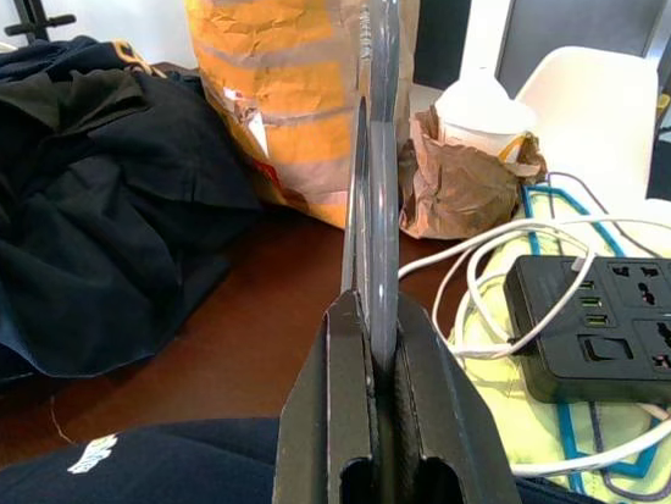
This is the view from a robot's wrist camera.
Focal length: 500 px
1. What's the depth of the spot at (630,66) in this frame in centimeters? Tell me briefly.
The depth at the spot at (630,66) is 91.1 cm.
2. Depth estimate for the spot at (591,106), please. In centimeters, please. Answer in a sentence.
The estimated depth of the spot at (591,106) from the camera is 95.2 cm.
3. What's the distance from my viewpoint to the spot at (589,77) in centimeters? Answer in a sentence.
Looking through the camera, the spot at (589,77) is about 94.5 cm away.
4. Quick one: the spot at (344,447) nearer the lens than the spot at (105,487)?
Yep.
5. I wonder if the spot at (248,75) is further away from the camera than the spot at (667,476).
Yep.
6. Estimate, in the real 3D scene, the distance from the spot at (667,476) to the spot at (630,66). In centimeters, please. Reply in plain English.
Straight-line distance, the spot at (667,476) to the spot at (630,66): 88.4 cm.
